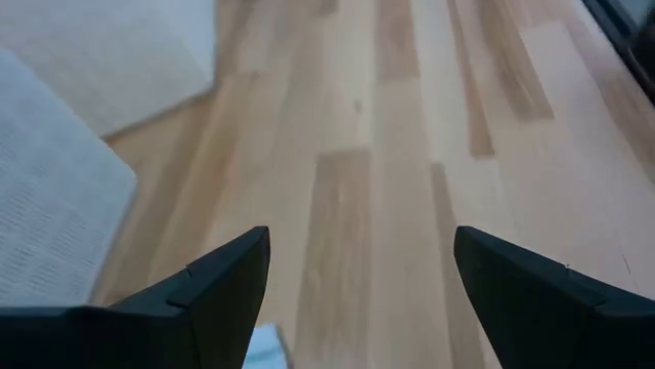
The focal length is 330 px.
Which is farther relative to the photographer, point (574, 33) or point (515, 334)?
point (574, 33)

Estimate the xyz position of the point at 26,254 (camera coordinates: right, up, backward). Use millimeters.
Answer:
(-210, -45, -226)

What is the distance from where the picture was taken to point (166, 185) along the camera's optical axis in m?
0.319

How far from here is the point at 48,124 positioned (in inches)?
9.88

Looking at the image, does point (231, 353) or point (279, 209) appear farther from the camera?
point (279, 209)

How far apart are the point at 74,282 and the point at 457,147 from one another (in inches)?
12.20

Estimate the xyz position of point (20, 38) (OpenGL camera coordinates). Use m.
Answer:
(-0.280, 0.136, -0.298)

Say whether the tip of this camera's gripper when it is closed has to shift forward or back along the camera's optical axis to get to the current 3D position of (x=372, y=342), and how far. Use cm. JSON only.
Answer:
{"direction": "forward", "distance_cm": 7.5}

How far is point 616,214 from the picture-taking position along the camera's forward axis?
18.2 centimetres

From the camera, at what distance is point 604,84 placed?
0.230m

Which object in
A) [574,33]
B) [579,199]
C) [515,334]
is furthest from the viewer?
[574,33]

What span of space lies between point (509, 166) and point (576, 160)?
0.127 feet

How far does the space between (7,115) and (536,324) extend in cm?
31.7

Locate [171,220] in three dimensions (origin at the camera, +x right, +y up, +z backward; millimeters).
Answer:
(-139, -28, -289)

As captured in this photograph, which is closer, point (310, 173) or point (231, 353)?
point (231, 353)

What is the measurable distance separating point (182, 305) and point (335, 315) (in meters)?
0.151

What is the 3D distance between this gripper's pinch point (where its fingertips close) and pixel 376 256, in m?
0.107

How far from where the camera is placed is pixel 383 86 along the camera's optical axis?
302 millimetres

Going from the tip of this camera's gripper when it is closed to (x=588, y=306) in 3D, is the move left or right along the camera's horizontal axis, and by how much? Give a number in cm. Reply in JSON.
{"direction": "right", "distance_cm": 3.6}

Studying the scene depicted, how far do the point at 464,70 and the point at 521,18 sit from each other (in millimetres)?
78

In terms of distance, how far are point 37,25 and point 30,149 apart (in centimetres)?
13.4

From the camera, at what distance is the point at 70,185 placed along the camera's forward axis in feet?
0.857

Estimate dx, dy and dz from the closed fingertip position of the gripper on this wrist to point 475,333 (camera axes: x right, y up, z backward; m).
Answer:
(0.065, -0.056, -0.062)

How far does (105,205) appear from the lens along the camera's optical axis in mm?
292

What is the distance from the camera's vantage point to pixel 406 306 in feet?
0.621

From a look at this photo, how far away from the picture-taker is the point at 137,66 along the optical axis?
332mm

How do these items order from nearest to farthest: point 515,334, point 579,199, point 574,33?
1. point 515,334
2. point 579,199
3. point 574,33
